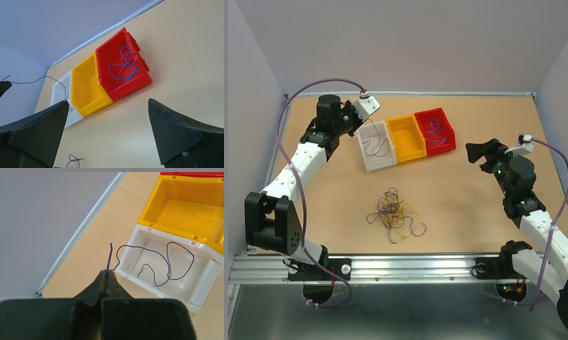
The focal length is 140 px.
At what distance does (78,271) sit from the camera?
18.97 inches

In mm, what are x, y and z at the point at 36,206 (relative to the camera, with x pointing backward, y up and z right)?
(-383, 146, -216)

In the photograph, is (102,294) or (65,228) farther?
(65,228)

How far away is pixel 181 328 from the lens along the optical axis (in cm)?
3.0

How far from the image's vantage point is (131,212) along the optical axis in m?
0.42

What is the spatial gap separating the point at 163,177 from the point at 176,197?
0.222 ft

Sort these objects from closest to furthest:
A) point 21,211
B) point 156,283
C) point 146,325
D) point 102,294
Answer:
point 146,325 → point 102,294 → point 156,283 → point 21,211

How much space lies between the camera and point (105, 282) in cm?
10.4

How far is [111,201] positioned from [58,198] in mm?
168

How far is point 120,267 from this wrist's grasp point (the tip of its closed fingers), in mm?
169

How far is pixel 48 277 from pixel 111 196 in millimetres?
407

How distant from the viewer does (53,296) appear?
52.6 centimetres

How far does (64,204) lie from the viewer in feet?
1.41

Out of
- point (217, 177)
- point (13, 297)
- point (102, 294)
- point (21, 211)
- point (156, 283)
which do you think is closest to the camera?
point (102, 294)

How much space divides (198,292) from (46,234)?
45.8 cm

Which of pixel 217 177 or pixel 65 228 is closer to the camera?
pixel 217 177

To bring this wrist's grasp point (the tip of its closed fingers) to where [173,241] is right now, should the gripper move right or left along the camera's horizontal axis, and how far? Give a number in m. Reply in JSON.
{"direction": "right", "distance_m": 0.127}

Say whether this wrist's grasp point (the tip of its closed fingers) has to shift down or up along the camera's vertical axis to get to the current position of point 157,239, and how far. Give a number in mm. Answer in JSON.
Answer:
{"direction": "up", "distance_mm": 60}

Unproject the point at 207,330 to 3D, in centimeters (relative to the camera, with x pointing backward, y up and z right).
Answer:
(-27.5, -14.6, 19.1)

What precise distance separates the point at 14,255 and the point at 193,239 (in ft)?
1.64

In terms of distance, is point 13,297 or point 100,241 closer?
point 100,241

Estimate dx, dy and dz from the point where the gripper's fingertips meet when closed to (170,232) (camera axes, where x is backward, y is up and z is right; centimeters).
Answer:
(-12.2, 6.7, 12.0)

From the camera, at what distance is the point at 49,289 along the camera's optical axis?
54.3cm

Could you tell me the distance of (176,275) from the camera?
320 millimetres

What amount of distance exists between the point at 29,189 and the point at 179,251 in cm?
40.6

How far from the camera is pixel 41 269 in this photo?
540 mm

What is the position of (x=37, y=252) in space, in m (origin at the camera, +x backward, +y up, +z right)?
(-0.480, 0.019, -0.267)
